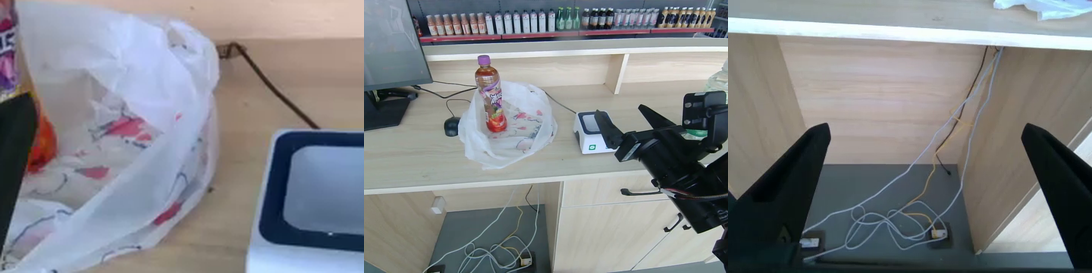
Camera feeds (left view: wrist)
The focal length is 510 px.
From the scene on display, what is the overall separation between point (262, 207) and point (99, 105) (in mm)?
297

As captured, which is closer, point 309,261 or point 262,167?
point 309,261

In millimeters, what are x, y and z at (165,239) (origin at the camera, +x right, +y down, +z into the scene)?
(-12, 74, 362)

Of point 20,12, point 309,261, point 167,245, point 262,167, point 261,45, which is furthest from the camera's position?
point 261,45

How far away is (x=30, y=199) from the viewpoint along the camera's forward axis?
42.4cm

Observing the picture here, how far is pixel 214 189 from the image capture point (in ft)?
1.32

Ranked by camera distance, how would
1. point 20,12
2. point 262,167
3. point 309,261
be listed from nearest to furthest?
point 309,261 → point 262,167 → point 20,12

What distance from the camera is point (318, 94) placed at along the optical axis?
0.51 m

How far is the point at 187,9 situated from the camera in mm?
679

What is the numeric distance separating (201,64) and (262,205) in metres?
0.22

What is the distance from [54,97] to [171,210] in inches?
9.72

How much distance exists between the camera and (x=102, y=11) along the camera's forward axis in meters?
0.54

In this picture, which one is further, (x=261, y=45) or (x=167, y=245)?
(x=261, y=45)

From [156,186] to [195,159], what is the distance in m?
0.04

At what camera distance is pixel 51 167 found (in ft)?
1.53

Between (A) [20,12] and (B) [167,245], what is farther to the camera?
(A) [20,12]

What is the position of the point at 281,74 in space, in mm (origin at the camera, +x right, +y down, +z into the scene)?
(110, -68, 564)

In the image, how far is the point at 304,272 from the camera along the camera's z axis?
0.831 ft

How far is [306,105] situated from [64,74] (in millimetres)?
260

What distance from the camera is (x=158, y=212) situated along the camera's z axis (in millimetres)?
362

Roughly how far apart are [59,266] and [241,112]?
25.1 centimetres

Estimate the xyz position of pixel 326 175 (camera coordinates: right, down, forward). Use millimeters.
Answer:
(85, 23, 300)

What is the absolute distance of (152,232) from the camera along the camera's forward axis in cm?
35.5
